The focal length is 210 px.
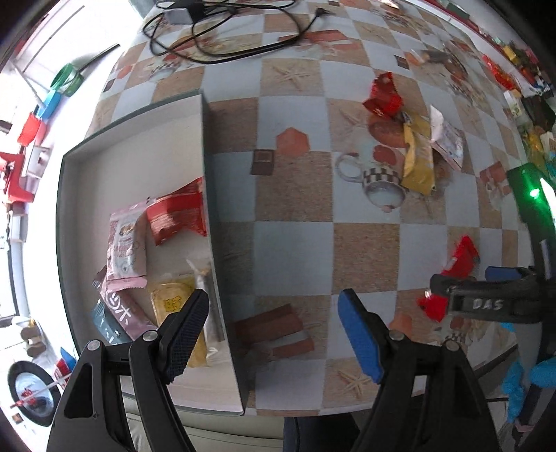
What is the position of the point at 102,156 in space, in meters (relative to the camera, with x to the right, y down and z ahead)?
(-0.217, -0.102, 0.192)

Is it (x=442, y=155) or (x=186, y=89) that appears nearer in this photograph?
(x=442, y=155)

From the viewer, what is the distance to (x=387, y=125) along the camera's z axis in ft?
0.516

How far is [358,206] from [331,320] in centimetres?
9.9

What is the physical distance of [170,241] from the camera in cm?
17.8

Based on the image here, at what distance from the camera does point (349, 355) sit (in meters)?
0.167

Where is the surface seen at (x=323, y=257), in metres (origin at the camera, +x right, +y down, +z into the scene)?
(0.040, 0.017, 0.169)

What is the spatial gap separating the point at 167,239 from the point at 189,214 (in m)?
0.037

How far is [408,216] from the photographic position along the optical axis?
15.8cm

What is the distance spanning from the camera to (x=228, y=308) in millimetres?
171

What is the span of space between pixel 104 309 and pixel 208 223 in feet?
0.532

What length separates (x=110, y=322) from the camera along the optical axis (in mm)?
164

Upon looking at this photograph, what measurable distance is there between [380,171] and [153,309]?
0.804 feet

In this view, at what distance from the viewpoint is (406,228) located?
159 mm

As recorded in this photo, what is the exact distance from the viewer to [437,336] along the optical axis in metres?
0.154

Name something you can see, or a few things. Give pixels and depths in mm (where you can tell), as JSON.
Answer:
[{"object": "floor", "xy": [31, 216]}, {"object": "tray", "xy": [205, 146], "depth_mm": 162}, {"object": "table", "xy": [295, 243], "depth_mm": 172}]
